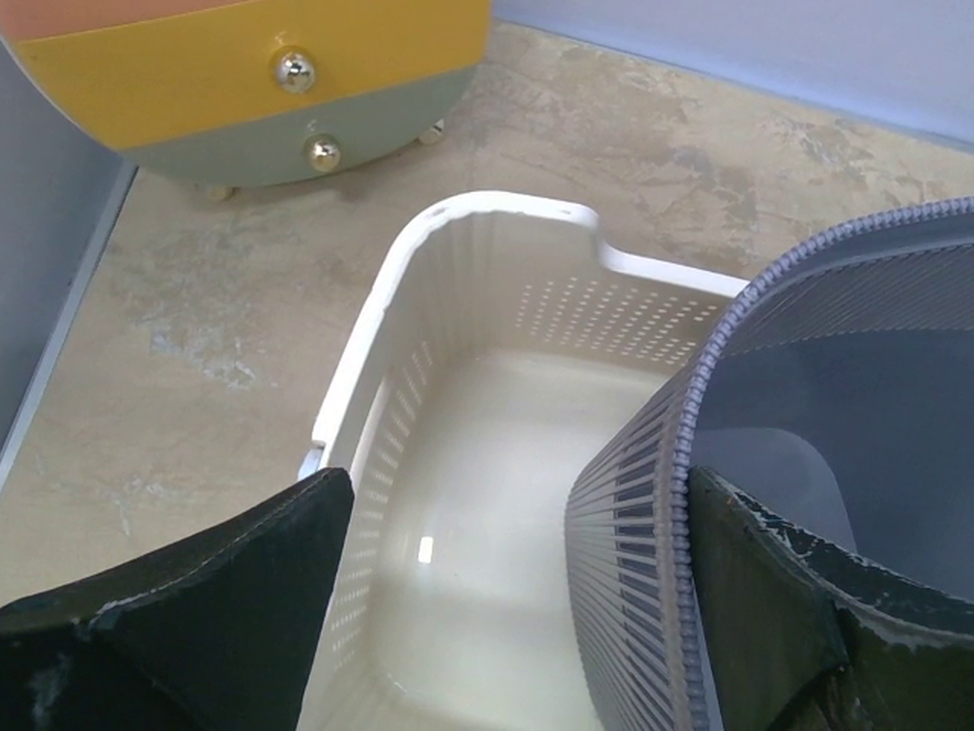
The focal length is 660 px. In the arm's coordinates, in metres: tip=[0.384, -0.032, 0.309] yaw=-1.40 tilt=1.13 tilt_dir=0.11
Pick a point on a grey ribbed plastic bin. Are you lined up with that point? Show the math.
Grey ribbed plastic bin: pixel (930, 389)
Where the gripper would land if lowered vertically: (477, 533)
Error right in the picture ≈ 0.216 m
Error up in the picture ≈ 0.065 m
Picture right, in the arm's axes = (cos(yaw), sin(yaw)) = (cos(-1.40), sin(-1.40)) = (0.170, -0.985)
Picture up, in the arm's axes = (-sin(yaw), cos(yaw)) = (0.985, 0.170)
Move = error right · picture right + error up · picture up = 0.216 · (0.170, -0.985) + 0.065 · (0.985, 0.170) = (0.101, -0.202) m
Target = tip + move = (0.384, -0.032) + (0.101, -0.202) = (0.485, -0.234) m
Distance to move = √(0.101² + (-0.202)²) = 0.226 m
Lined up (within 0.02 m)? 0.226 ≥ 0.02, so no
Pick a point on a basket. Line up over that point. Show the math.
Basket: pixel (527, 328)
Where the gripper would land if lowered vertically: (477, 533)
Error right in the picture ≈ 0.025 m
Error up in the picture ≈ 0.123 m
Picture right, in the arm's axes = (cos(yaw), sin(yaw)) = (cos(-1.40), sin(-1.40)) = (0.170, -0.985)
Picture up, in the arm's axes = (-sin(yaw), cos(yaw)) = (0.985, 0.170)
Move = error right · picture right + error up · picture up = 0.025 · (0.170, -0.985) + 0.123 · (0.985, 0.170) = (0.125, -0.004) m
Target = tip + move = (0.384, -0.032) + (0.125, -0.004) = (0.509, -0.036) m
Distance to move = √(0.125² + (-0.004)²) = 0.125 m
Lined up to begin with (within 0.02 m)? 0.125 ≥ 0.02, so no
